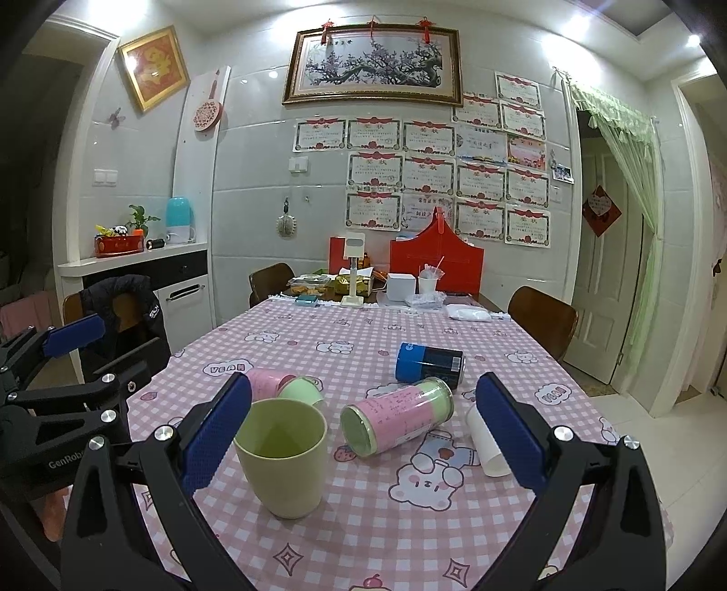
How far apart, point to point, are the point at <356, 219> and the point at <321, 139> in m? Around 0.49m
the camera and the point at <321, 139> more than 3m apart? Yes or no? No
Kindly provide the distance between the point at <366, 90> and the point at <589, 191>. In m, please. Around 1.95m
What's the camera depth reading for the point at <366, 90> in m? Around 1.21m
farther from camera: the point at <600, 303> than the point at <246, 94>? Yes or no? Yes
